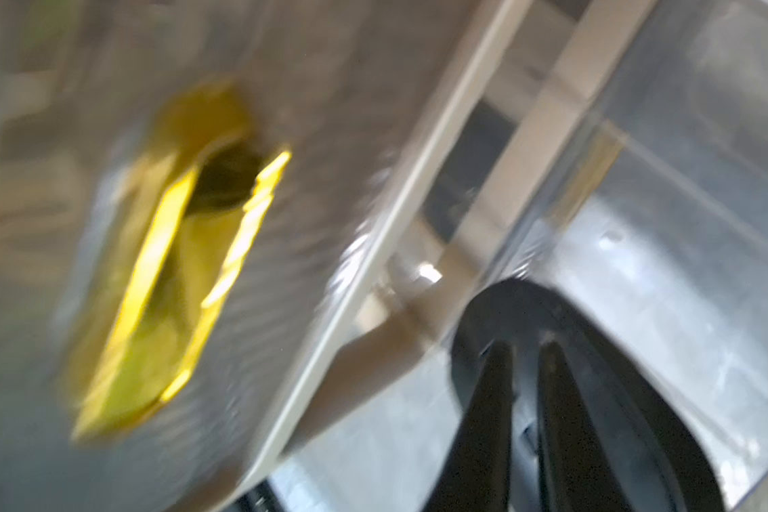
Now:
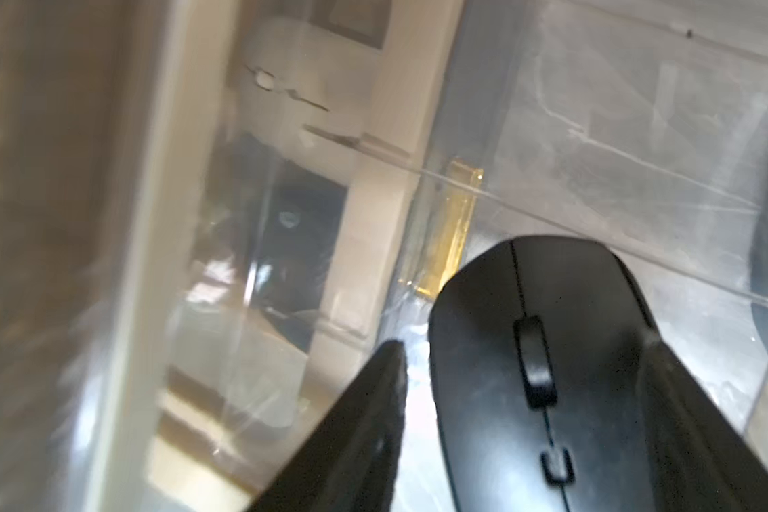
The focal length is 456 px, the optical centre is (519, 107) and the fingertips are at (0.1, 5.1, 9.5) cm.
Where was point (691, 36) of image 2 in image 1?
out of view
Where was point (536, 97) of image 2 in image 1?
[686, 97]
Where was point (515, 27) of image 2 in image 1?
[683, 28]
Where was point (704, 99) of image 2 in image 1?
out of view
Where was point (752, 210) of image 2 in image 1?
out of view
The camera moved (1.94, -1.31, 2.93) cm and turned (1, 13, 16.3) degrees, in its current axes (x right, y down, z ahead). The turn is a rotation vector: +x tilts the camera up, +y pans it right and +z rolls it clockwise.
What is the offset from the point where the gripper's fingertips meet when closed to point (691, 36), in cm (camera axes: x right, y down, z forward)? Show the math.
Same point in image 1: out of view, so can't triangulate
Estimated depth ~ 19.3 cm
Right of the camera ~ 7.3 cm
Down from the camera ~ -2.8 cm
Offset = (right, down, depth) - fingertips = (7.3, -2.8, 19.3) - (0.1, 5.1, 9.5) = (7.2, -7.9, 9.8) cm
If I closed now, would that point be between the fingertips? no
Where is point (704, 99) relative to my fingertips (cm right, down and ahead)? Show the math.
Same point in image 1: out of view, so can't triangulate
Estimated depth ~ 19.3 cm
Right of the camera = (x - centre x) * depth / focal length = (704 - 519) * 19.3 / 456 = 7.8 cm
Down from the camera = (y - centre y) * depth / focal length = (99 - 107) * 19.3 / 456 = -0.3 cm
Offset = (right, down, depth) - fingertips = (7.8, -0.3, 19.3) - (0.1, 5.1, 9.5) = (7.7, -5.4, 9.8) cm
If I closed now, would that point be between the fingertips? no
